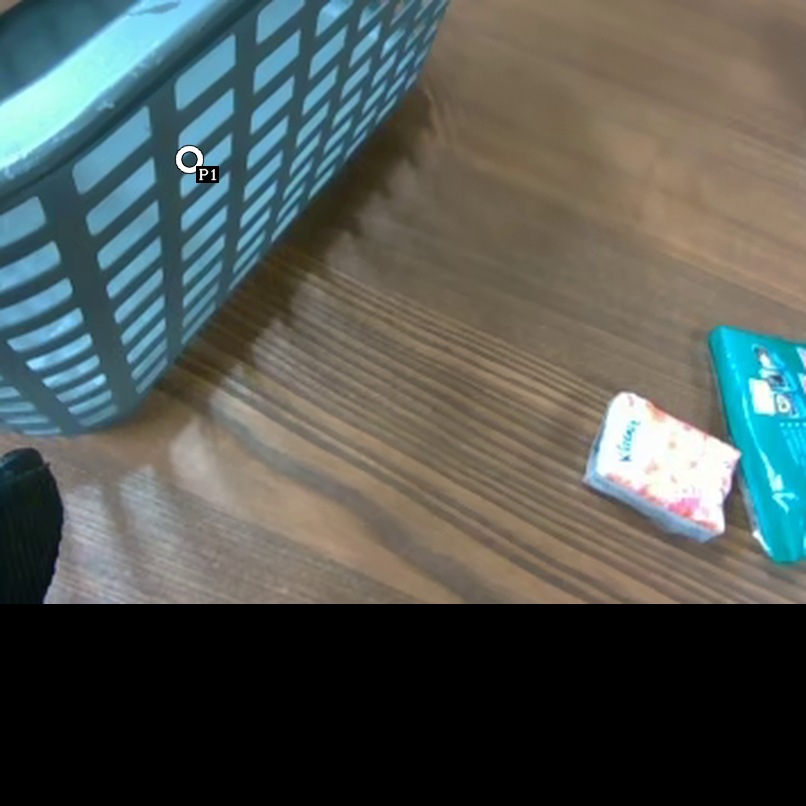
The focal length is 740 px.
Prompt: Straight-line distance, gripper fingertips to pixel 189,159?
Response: Measured from the fingertips, pixel 189,159 is 15.5 centimeters away.

